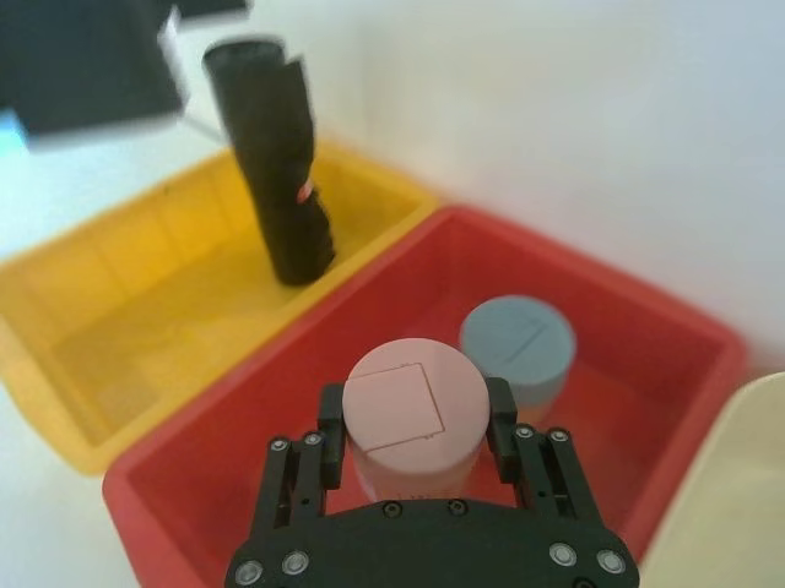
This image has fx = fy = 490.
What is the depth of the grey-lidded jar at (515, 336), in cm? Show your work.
Physical span ≈ 5.1 cm
Endpoints: (481, 304), (564, 383)
Span in pixels = √((564 − 481)² + (383 − 304)²) = 115 px
Depth = focal length × physical span / span in pixels = 490 × 5.1 / 115 = 21.7 cm
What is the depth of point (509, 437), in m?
0.150
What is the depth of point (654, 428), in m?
0.269
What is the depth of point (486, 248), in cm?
30.1
